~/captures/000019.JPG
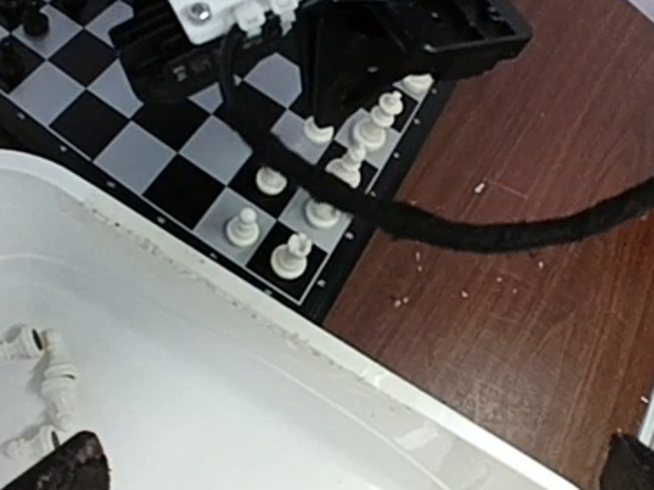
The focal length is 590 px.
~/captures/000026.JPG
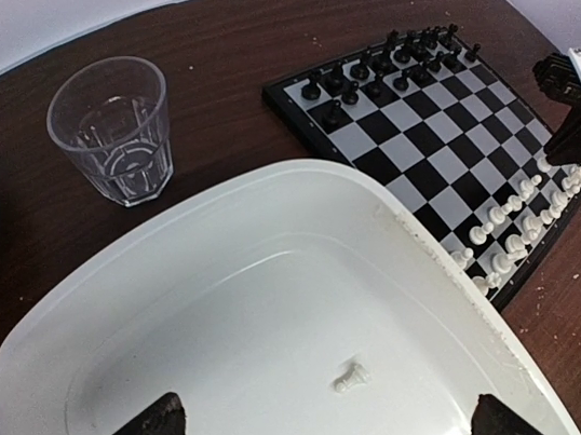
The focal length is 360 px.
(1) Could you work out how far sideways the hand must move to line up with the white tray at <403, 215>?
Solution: 4.2 cm to the right.
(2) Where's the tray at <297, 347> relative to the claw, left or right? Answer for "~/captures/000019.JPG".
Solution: Should be left.
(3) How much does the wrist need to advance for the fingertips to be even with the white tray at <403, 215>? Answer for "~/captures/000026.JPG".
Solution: Looks like 13.0 cm.
